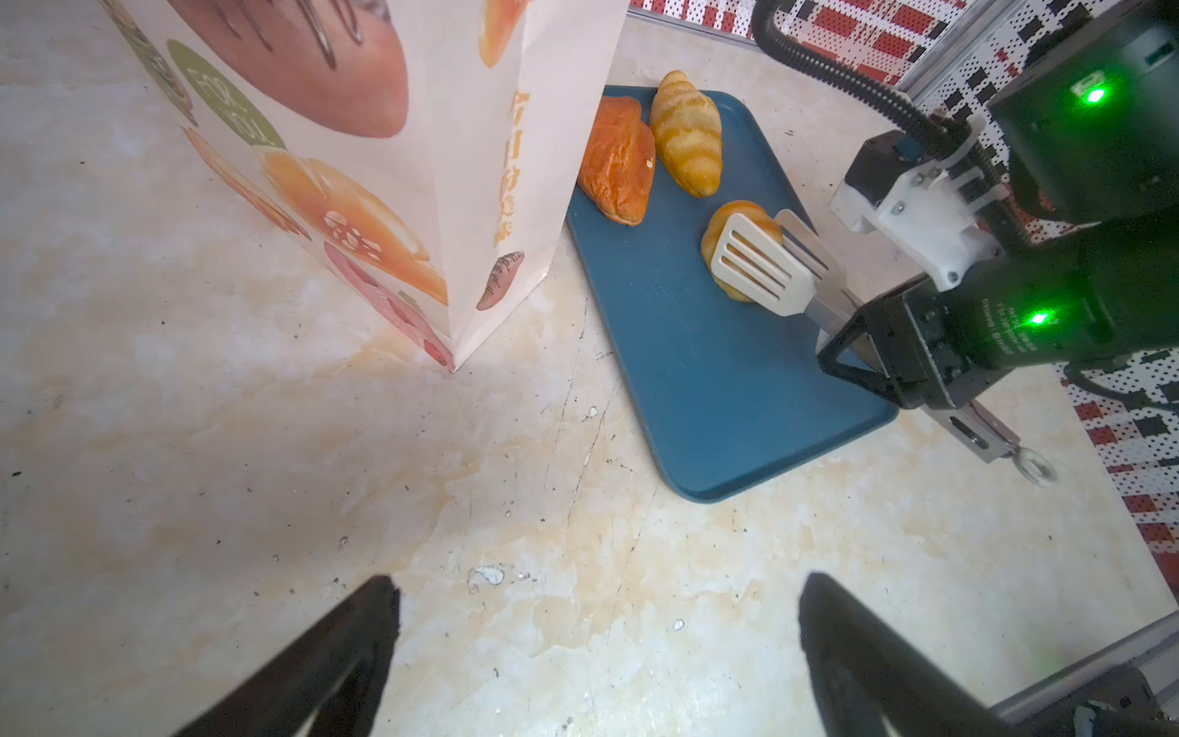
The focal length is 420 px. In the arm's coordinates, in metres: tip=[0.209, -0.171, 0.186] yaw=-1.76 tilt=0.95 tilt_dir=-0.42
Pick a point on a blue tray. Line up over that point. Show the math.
Blue tray: at (721, 396)
Going straight down, the gripper lands at: (504, 586)
Offset right in the image ≈ 0.163 m
Offset up in the image ≈ 0.128 m
Image right, in the arm's axes = (cos(yaw), sin(yaw)) = (cos(-1.76), sin(-1.76)) = (-0.188, -0.982)
Image up, in the arm's axes = (-sin(yaw), cos(yaw)) = (0.982, -0.188)
Move = offset right × image right + offset up × image up = 0.163 × (-0.188, -0.982) + 0.128 × (0.982, -0.188) = (0.095, -0.184) m
Target = tip + move = (0.209, -0.171) + (0.095, -0.184) = (0.304, -0.355) m
Distance to move = √(0.095² + (-0.184)²) = 0.207 m
Already lined up (within 0.02 m)? 0.207 ≥ 0.02, so no
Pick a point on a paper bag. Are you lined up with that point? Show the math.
Paper bag: at (383, 159)
Going straight down, the gripper lands at: (504, 586)
Offset right in the image ≈ -0.067 m
Offset up in the image ≈ 0.114 m
Image right, in the arm's axes = (cos(yaw), sin(yaw)) = (cos(-1.76), sin(-1.76)) = (-0.188, -0.982)
Image up, in the arm's axes = (-sin(yaw), cos(yaw)) = (0.982, -0.188)
Move = offset right × image right + offset up × image up = -0.067 × (-0.188, -0.982) + 0.114 × (0.982, -0.188) = (0.125, 0.044) m
Target = tip + move = (0.209, -0.171) + (0.125, 0.044) = (0.334, -0.127) m
Distance to move = √(0.125² + 0.044²) = 0.133 m
Lined up (within 0.02 m)? 0.133 ≥ 0.02, so no
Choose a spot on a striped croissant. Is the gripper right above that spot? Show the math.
Striped croissant: at (689, 133)
Going straight down, the gripper lands at: (504, 586)
Offset right in the image ≈ 0.130 m
Offset up in the image ≈ 0.348 m
Image right, in the arm's axes = (cos(yaw), sin(yaw)) = (cos(-1.76), sin(-1.76)) = (-0.188, -0.982)
Image up, in the arm's axes = (-sin(yaw), cos(yaw)) = (0.982, -0.188)
Move = offset right × image right + offset up × image up = 0.130 × (-0.188, -0.982) + 0.348 × (0.982, -0.188) = (0.317, -0.193) m
Target = tip + move = (0.209, -0.171) + (0.317, -0.193) = (0.526, -0.364) m
Distance to move = √(0.317² + (-0.193)²) = 0.371 m
Lined up (within 0.02 m)? 0.371 ≥ 0.02, so no
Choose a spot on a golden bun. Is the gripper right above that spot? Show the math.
Golden bun: at (743, 209)
Going straight down, the gripper lands at: (504, 586)
Offset right in the image ≈ 0.170 m
Offset up in the image ≈ 0.268 m
Image right, in the arm's axes = (cos(yaw), sin(yaw)) = (cos(-1.76), sin(-1.76)) = (-0.188, -0.982)
Image up, in the arm's axes = (-sin(yaw), cos(yaw)) = (0.982, -0.188)
Move = offset right × image right + offset up × image up = 0.170 × (-0.188, -0.982) + 0.268 × (0.982, -0.188) = (0.231, -0.217) m
Target = tip + move = (0.209, -0.171) + (0.231, -0.217) = (0.440, -0.388) m
Distance to move = √(0.231² + (-0.217)²) = 0.317 m
Lined up (within 0.02 m)? 0.317 ≥ 0.02, so no
